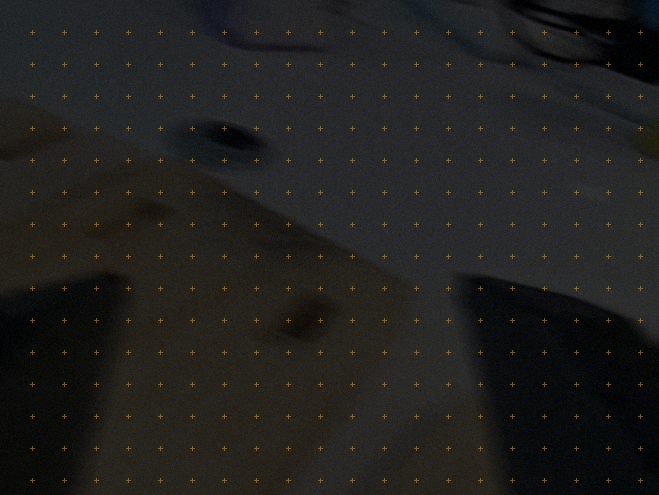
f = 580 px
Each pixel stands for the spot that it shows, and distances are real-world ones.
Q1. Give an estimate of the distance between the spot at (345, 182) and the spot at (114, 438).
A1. 0.220m.

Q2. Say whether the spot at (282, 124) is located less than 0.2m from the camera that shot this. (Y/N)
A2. N.

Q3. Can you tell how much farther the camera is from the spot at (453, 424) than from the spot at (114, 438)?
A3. 0.038m.

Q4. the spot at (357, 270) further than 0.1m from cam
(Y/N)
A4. Y.

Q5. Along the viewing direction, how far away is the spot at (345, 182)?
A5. 0.341m.

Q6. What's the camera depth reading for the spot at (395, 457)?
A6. 0.196m.

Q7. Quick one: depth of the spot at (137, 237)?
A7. 0.218m.

